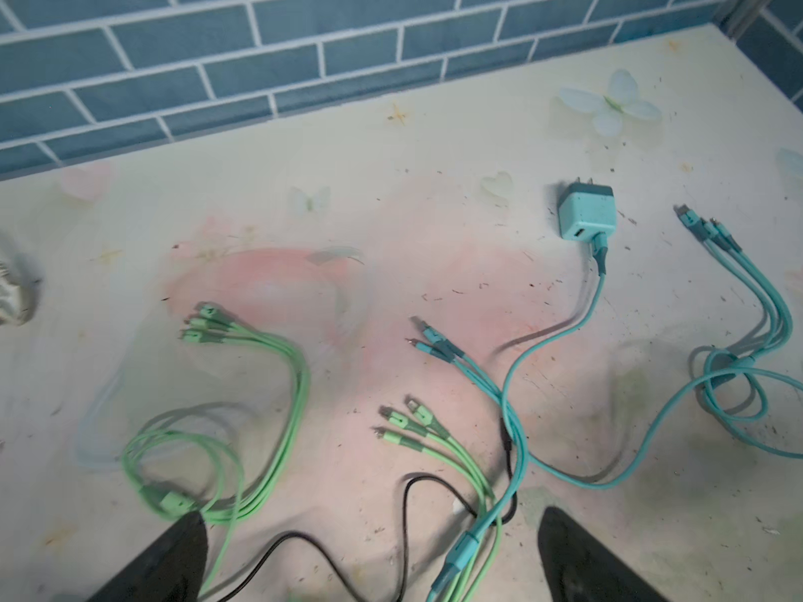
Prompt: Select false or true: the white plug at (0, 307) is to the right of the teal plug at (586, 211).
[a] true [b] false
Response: b

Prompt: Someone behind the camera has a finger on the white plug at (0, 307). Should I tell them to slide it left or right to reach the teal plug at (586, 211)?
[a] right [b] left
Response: a

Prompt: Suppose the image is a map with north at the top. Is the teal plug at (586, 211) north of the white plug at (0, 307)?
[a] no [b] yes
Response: b

